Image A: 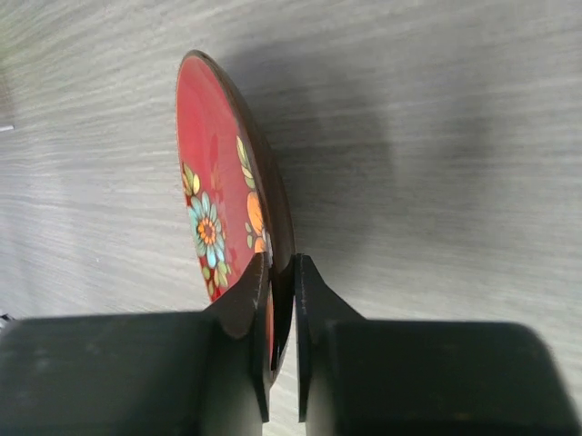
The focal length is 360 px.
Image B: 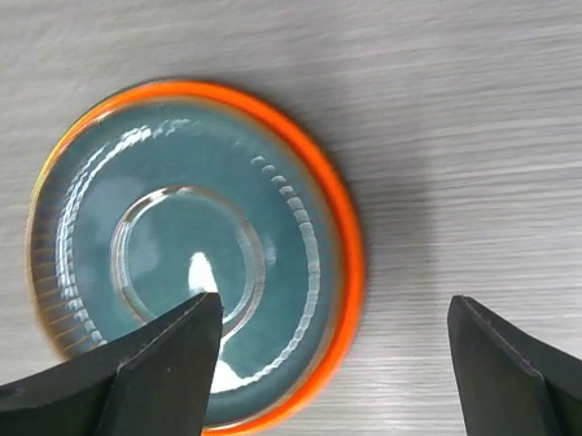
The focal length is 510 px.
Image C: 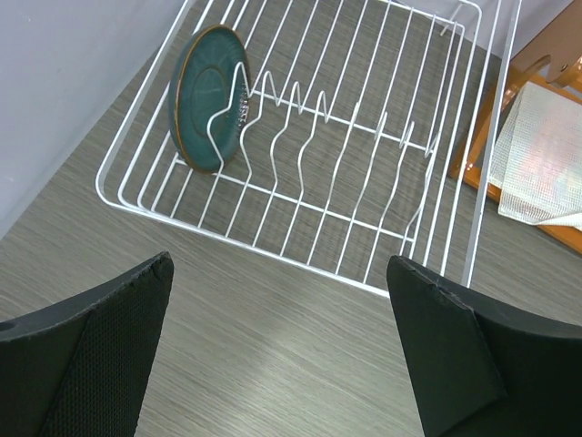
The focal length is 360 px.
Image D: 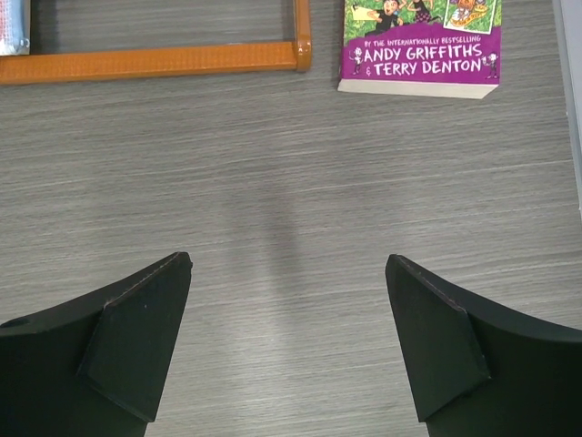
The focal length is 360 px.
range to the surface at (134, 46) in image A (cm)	23.9
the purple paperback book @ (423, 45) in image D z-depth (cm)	28.9
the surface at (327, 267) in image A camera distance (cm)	19.6
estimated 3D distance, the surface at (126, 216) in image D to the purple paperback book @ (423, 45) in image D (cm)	28.6
